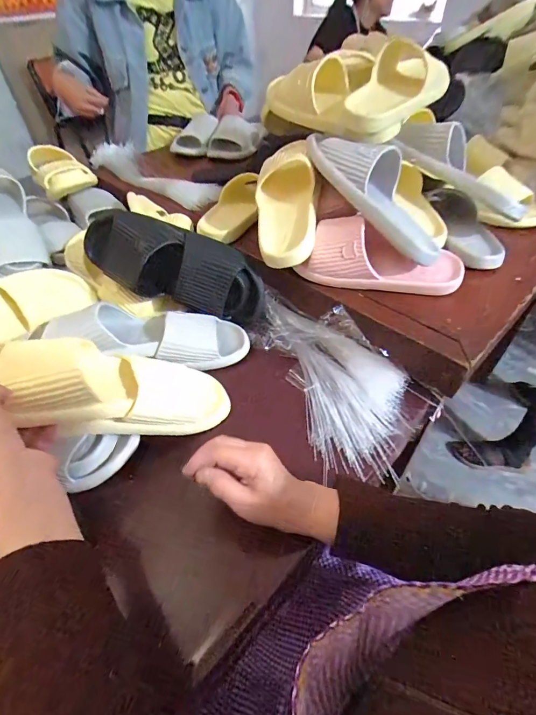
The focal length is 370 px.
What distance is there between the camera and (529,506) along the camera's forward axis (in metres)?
1.198

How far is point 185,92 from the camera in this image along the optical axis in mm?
1004

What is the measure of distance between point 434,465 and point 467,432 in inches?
8.32

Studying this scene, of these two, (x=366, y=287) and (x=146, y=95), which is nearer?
(x=366, y=287)

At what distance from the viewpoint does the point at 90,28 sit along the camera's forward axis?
3.055 feet

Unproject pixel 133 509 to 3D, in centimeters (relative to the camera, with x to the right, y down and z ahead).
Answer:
(-15.9, 18.0, 43.4)

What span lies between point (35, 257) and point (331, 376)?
1.866 ft

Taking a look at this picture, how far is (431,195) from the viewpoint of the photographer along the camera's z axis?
64.8 centimetres

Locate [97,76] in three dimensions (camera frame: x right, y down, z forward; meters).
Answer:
(-0.475, -0.782, 1.023)

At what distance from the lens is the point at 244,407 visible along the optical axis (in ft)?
1.660

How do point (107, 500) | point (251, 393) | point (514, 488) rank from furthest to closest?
1. point (514, 488)
2. point (251, 393)
3. point (107, 500)

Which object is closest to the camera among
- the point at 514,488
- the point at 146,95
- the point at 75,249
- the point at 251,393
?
the point at 251,393

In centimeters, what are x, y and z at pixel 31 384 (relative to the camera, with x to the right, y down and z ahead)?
(-22.2, 2.5, 34.4)

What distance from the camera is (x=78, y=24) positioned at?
94.1 cm

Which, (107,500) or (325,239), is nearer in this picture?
(107,500)

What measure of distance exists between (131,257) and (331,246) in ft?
0.989

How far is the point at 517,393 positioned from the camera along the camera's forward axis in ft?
4.705

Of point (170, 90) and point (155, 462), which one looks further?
point (170, 90)

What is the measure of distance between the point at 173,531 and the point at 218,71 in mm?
1184

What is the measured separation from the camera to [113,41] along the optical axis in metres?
0.928

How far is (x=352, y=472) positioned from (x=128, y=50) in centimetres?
113.4

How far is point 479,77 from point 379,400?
110.3cm

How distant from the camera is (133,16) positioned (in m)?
0.879
